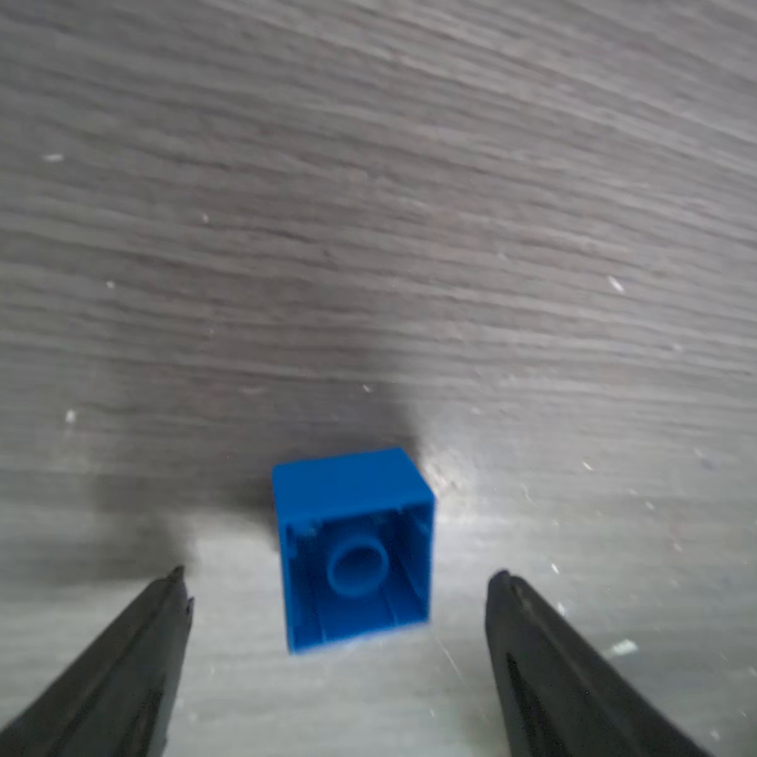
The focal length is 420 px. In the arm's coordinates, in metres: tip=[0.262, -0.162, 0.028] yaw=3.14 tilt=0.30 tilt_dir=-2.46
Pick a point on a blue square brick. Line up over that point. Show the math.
Blue square brick: at (353, 503)
Where the gripper would land: (329, 604)
Offset right in the picture ≈ 0.003 m
Offset up in the picture ≈ 0.027 m
Picture right, in the arm's axes = (cos(yaw), sin(yaw)) = (cos(3.14), sin(3.14)) = (-1.000, 0.002)
Picture up, in the arm's axes = (-sin(yaw), cos(yaw)) = (-0.002, -1.000)
Move = offset right × picture right + offset up × picture up = 0.003 × (-1.000, 0.002) + 0.027 × (-0.002, -1.000) = (-0.003, -0.027) m
New position = tip + move = (0.262, -0.162) + (-0.003, -0.027) = (0.259, -0.189) m
Length of the move = √((-0.003)² + (-0.027)²) = 0.027 m
Lined up before the move (within 0.02 m)? 0.027 ≥ 0.02, so no
